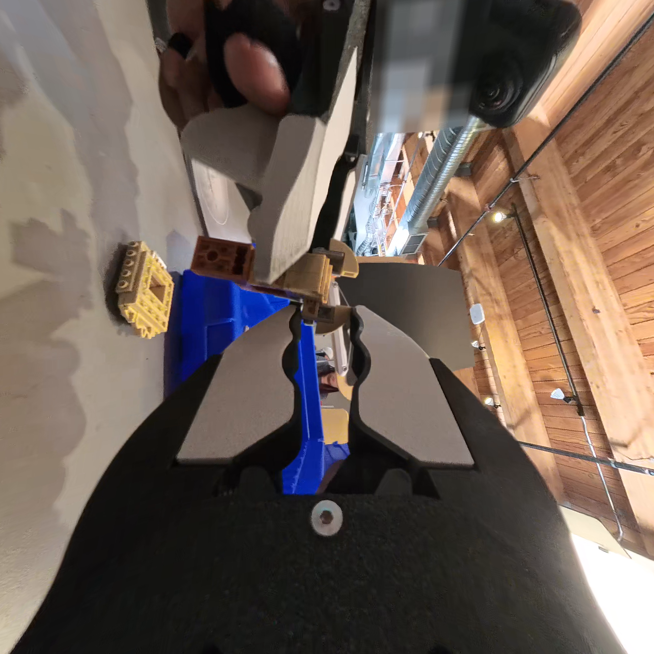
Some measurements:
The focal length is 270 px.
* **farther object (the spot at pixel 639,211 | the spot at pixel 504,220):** the spot at pixel 504,220
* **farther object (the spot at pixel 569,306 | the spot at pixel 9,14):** the spot at pixel 569,306
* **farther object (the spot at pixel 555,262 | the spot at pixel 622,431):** the spot at pixel 555,262
